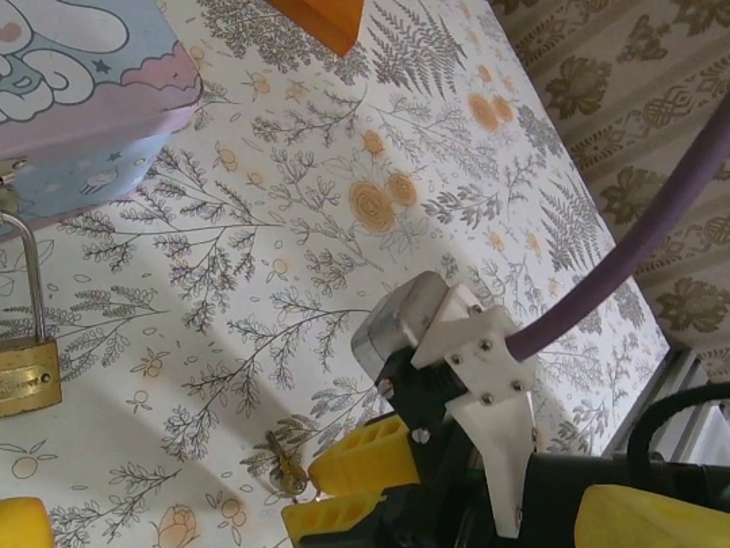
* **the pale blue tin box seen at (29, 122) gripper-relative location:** 86 millimetres left; 58 millimetres up; 102 millimetres forward.
